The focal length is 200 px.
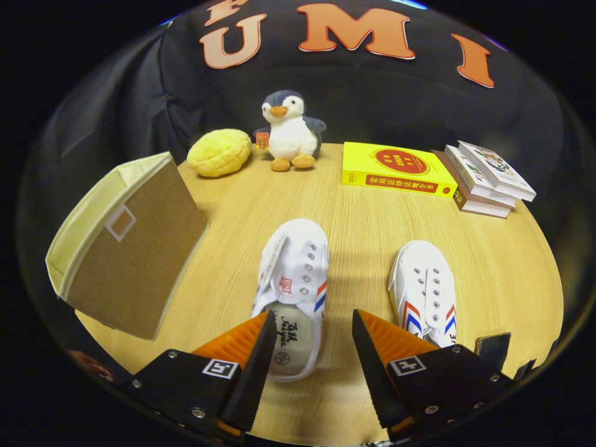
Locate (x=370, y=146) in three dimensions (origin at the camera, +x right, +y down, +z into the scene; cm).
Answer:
(18.1, -22.7, 46.1)

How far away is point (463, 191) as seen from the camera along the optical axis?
12.15 inches

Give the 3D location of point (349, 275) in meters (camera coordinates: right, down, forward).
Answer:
(0.068, 0.080, 0.257)

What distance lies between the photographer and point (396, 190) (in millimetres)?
376

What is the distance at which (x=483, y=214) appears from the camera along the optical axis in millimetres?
299

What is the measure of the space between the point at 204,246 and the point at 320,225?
0.652 feet

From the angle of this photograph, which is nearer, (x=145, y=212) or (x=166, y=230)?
(x=145, y=212)

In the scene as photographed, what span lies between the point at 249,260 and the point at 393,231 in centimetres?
23.2

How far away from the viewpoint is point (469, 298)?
197 millimetres

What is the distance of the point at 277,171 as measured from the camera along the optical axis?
1.536ft

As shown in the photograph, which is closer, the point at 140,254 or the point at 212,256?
the point at 140,254

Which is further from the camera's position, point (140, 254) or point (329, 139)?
point (329, 139)

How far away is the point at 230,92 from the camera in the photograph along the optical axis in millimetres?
619

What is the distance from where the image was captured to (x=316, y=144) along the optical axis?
43.1 cm

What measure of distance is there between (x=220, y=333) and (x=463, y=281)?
0.35 meters

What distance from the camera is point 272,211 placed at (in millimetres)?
366

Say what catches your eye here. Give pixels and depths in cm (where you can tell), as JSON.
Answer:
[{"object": "yellow book", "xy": [395, 169], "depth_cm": 37.2}, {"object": "storage box", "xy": [125, 248]}, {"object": "wooden table", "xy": [355, 248], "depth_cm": 28.9}, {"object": "yellow plush bun", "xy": [220, 153], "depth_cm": 41.8}, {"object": "penguin toy", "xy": [290, 130], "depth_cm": 41.0}]

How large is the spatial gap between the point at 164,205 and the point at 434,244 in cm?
41.1
